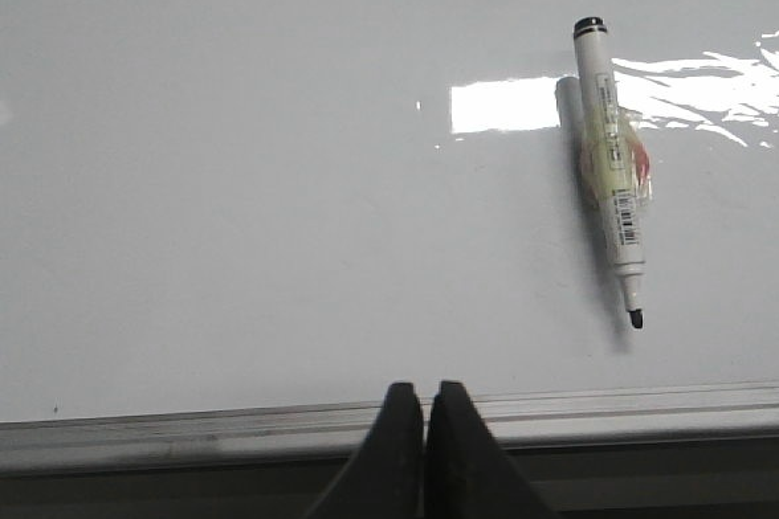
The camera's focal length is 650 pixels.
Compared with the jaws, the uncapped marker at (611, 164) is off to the right.
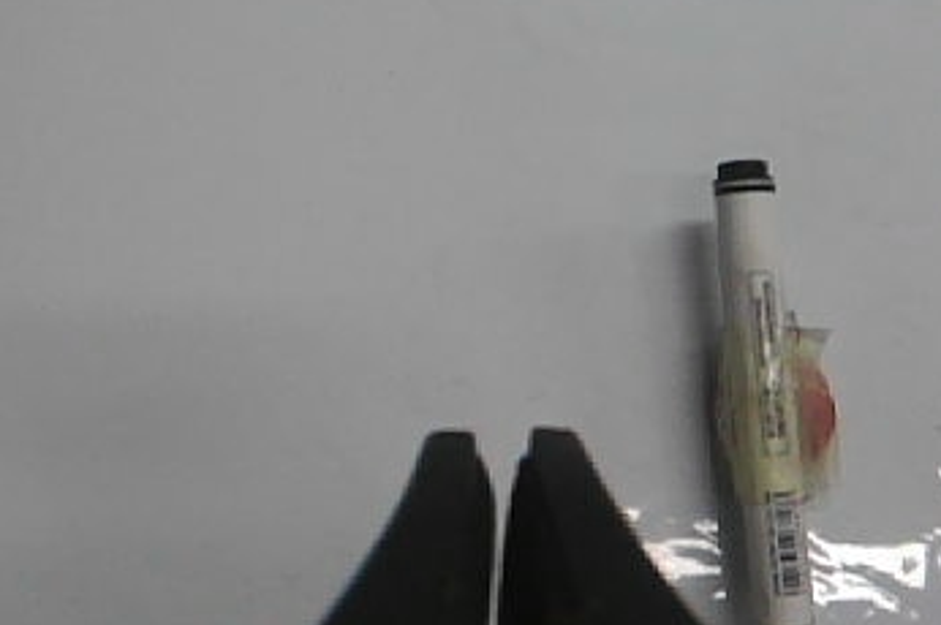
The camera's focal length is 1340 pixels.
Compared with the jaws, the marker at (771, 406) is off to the right.
